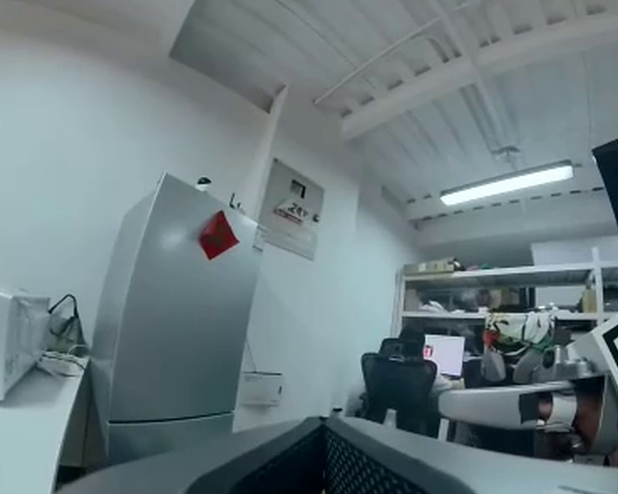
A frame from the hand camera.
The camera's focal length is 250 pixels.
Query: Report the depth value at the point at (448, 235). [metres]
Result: Around 3.309 metres.
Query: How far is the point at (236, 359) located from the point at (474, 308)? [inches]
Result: Around 97.7 inches.
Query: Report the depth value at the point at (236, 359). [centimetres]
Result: Around 96.8 centimetres.
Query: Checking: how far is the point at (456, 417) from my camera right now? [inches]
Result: Around 5.6 inches.
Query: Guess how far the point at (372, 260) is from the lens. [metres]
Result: Around 2.677 metres.
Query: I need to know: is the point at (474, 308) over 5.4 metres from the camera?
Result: No.
